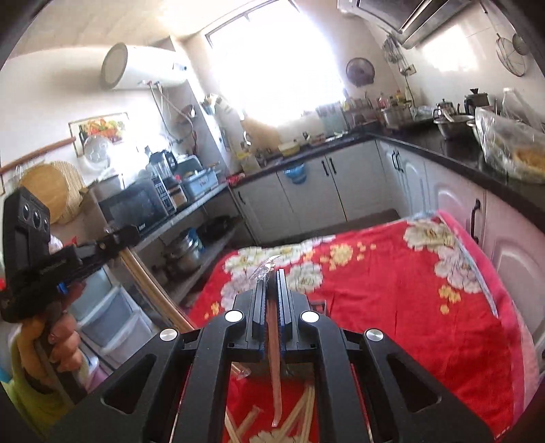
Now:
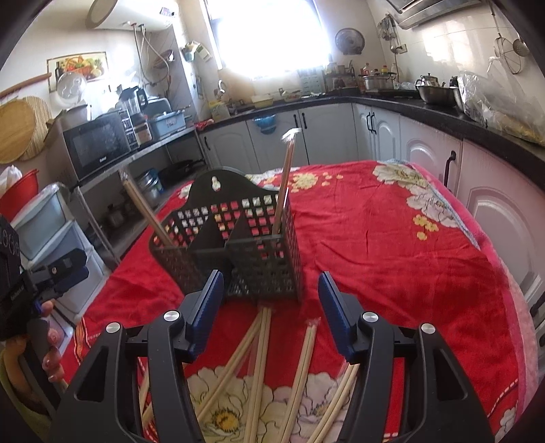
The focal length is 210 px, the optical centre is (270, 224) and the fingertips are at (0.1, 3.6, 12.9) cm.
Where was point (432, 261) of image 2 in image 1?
[449, 337]
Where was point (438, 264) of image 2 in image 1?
[455, 339]
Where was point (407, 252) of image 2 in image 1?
[429, 330]
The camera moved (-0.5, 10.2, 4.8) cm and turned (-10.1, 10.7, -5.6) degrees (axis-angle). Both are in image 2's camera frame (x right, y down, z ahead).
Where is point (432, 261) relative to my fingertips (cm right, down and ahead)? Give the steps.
Same point in image 1: (449, 337)
Lens distortion: too large to triangulate
Estimated depth: about 21.2 cm
Right of the camera: about 21.2 cm
Down from the camera: about 4.9 cm
From the fingertips = (right, down, depth) - fingertips = (21.2, 4.9, 21.2) - (0.1, 3.6, 12.9) = (21.1, 1.3, 8.3) cm
Between the fingers? no
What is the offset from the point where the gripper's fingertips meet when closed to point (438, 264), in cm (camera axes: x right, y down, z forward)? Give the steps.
Same point in image 1: (455, 339)
Lens distortion: too large to triangulate
Estimated depth: about 20.2 cm
Right of the camera: about 21.7 cm
Down from the camera: about 5.2 cm
From the fingertips = (right, down, depth) - fingertips = (21.7, 5.2, 20.2) - (0.1, 3.6, 12.9) = (21.6, 1.6, 7.3) cm
Between the fingers? no
